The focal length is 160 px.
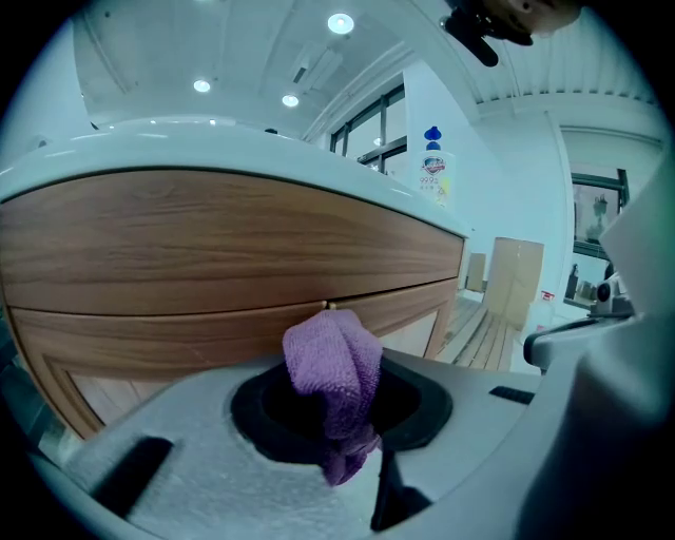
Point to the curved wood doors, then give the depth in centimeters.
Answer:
[211, 269], 6.7 centimeters

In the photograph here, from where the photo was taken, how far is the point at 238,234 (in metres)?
0.07

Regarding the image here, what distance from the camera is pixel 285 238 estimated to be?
85 millimetres

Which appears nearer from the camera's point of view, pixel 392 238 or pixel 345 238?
pixel 345 238

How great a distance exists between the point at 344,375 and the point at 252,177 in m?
0.10

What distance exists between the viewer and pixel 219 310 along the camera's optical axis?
72 mm

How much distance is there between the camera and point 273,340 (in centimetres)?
9.1

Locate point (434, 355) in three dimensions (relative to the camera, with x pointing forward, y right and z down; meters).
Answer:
(0.278, 0.201, 0.184)

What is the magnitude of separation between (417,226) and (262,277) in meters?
0.15

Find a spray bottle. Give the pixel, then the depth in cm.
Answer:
(435, 170), 24.4 cm

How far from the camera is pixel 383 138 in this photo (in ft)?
10.13

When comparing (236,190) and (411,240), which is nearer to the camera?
(236,190)

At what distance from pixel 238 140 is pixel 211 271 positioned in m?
0.07

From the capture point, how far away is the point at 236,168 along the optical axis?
63mm

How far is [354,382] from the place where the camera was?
6.4cm

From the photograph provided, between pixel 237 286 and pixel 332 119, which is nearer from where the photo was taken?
pixel 237 286

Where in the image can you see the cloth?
[333,368]

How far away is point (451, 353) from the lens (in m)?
0.71

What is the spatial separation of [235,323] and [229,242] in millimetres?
44

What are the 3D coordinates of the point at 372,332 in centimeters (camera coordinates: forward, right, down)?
(14.3, 3.3, 6.2)
